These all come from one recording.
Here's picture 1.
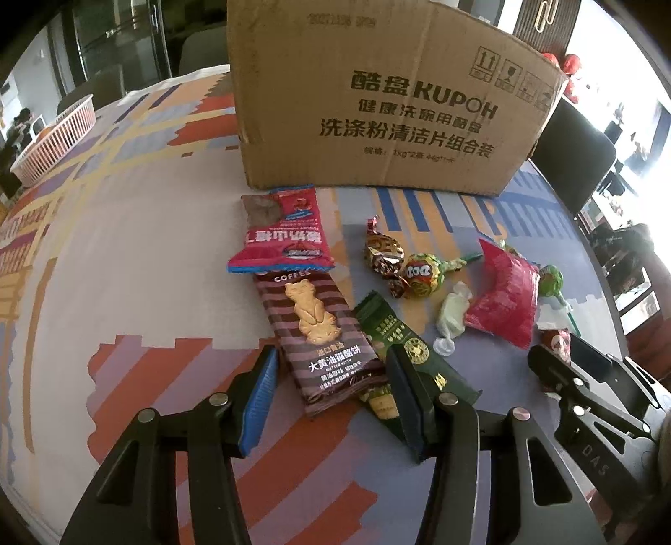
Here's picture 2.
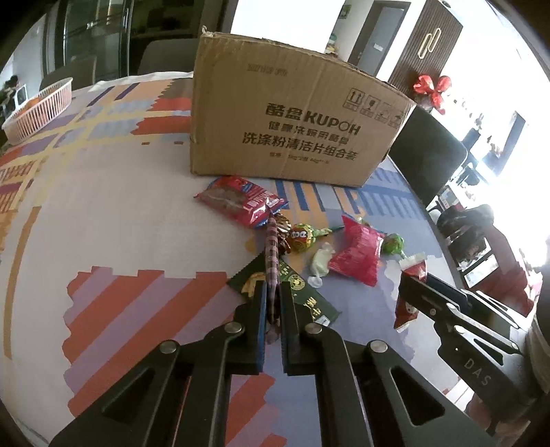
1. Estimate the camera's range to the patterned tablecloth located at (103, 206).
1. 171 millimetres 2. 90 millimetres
1
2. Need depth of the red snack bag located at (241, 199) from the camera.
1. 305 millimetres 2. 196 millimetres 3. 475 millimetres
2
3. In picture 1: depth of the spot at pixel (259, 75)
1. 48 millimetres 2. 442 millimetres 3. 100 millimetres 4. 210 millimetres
3
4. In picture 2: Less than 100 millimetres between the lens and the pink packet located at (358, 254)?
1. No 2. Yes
1
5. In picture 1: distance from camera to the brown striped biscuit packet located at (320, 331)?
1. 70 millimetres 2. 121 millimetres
2
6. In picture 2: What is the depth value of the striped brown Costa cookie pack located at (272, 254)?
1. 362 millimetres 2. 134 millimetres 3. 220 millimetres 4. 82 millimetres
2
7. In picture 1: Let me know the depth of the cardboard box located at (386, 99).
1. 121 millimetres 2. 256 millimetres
1
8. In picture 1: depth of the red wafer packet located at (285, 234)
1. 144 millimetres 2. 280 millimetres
1
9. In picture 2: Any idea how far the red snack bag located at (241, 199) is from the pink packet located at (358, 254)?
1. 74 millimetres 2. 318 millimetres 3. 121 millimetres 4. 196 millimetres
3
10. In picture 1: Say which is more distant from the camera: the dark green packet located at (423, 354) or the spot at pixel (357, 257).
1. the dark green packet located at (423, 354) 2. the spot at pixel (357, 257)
2
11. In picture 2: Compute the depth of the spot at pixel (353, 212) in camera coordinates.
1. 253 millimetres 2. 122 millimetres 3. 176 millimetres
1
